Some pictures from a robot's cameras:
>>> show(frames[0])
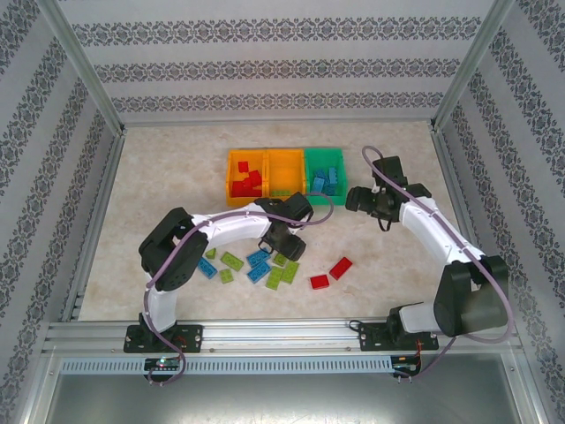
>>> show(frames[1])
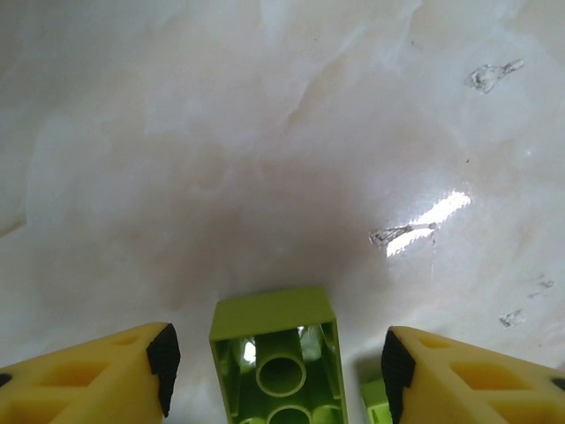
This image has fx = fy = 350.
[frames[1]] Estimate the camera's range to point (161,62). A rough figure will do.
9 cm

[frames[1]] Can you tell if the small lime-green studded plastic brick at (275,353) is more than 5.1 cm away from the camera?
Yes

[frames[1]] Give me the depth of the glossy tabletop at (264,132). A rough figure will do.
10 cm

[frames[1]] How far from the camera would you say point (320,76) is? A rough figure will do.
9 cm

